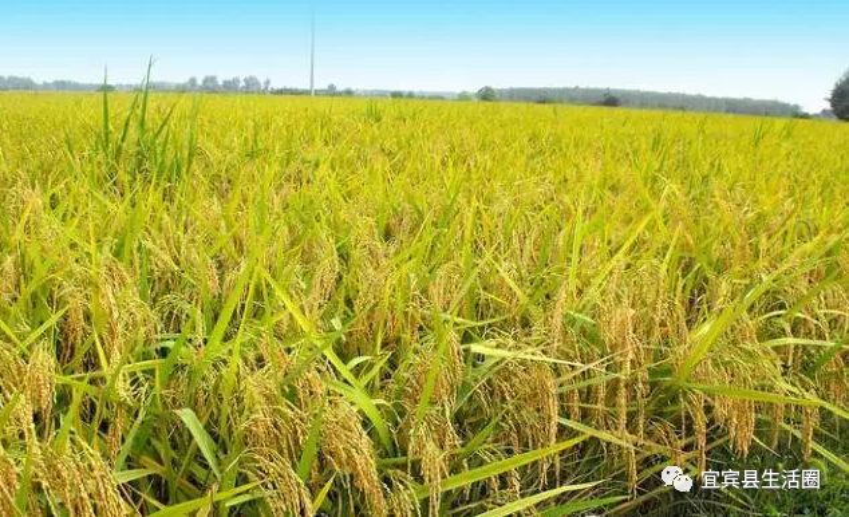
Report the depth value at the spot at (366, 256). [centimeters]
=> about 178.0 centimeters
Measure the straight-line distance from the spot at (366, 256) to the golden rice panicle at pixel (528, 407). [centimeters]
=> about 40.2 centimeters
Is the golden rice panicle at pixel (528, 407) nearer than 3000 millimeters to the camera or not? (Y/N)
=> Y
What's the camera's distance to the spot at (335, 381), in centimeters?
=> about 144.0 centimeters
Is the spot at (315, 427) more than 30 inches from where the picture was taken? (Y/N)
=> Y
